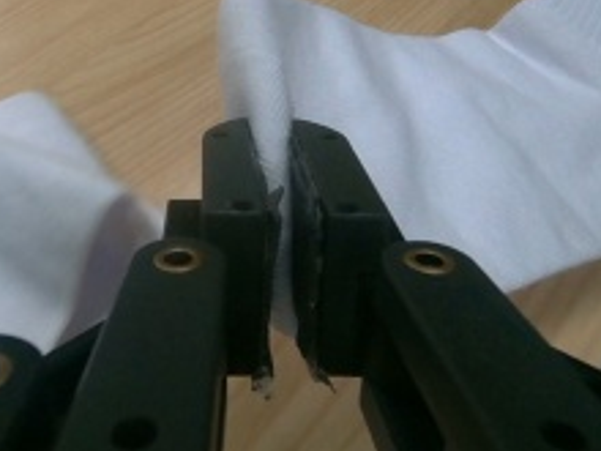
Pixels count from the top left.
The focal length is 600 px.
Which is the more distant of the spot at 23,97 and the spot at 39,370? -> spot at 23,97
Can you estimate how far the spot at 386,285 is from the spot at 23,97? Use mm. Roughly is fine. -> 158
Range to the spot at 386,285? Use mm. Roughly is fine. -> 77
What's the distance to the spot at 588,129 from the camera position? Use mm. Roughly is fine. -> 185
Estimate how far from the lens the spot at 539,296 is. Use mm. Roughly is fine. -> 187
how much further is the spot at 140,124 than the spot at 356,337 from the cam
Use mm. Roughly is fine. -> 101
